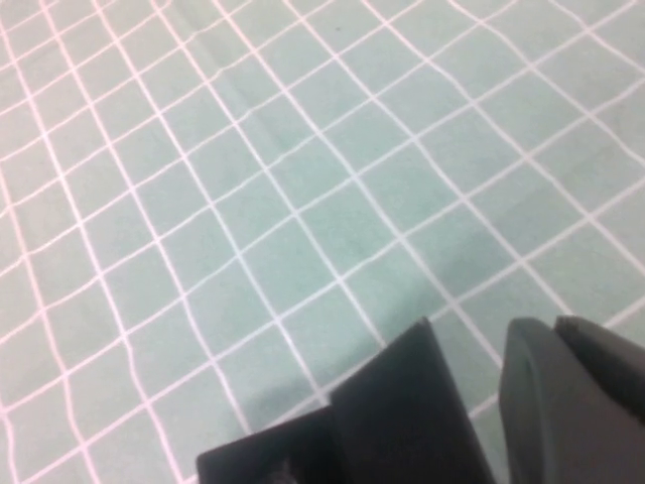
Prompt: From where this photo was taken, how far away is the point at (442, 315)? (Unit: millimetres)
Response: 308

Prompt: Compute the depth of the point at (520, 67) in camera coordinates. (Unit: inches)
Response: 14.5

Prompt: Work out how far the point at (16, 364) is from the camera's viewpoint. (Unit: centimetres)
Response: 35.8

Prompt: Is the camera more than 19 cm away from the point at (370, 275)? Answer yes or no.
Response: yes

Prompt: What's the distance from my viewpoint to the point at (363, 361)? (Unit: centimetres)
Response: 30.5

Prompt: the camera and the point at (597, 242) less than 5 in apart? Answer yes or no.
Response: no

